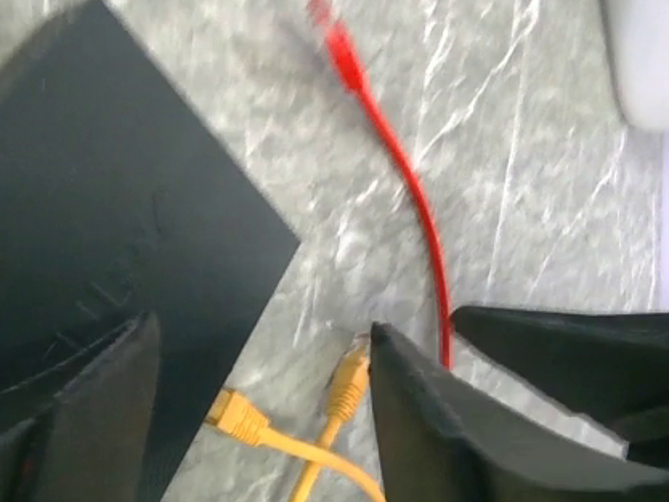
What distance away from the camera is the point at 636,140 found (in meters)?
0.629

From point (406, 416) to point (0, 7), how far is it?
0.142 m

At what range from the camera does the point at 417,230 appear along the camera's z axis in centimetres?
31.8

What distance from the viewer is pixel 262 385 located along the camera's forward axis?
0.235m

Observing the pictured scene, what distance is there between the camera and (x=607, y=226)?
0.564 m

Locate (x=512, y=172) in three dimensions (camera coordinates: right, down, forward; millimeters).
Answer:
(111, -49, 404)

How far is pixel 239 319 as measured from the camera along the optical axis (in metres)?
0.191

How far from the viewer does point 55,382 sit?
0.098 meters

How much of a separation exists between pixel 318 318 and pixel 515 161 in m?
0.210

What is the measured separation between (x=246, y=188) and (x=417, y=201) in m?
0.139

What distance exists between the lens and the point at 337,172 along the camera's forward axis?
0.266m

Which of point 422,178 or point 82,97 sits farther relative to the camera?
point 422,178

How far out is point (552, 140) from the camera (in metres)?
0.456

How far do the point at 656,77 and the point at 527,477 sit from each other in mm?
555

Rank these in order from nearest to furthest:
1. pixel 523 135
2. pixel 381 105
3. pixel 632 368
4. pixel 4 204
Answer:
1. pixel 4 204
2. pixel 632 368
3. pixel 381 105
4. pixel 523 135

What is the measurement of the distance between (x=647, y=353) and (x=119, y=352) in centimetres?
14.6

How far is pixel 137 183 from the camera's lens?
16.0 centimetres

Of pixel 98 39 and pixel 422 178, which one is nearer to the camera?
pixel 98 39

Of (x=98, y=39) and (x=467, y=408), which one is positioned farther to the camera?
(x=98, y=39)

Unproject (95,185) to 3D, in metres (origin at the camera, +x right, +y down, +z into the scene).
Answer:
(-0.059, -0.016, 0.151)

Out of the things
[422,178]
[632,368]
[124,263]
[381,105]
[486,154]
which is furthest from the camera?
[486,154]

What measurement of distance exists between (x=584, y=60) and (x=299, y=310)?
0.373m

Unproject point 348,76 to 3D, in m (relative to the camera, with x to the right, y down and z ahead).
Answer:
(0.005, -0.068, 0.245)
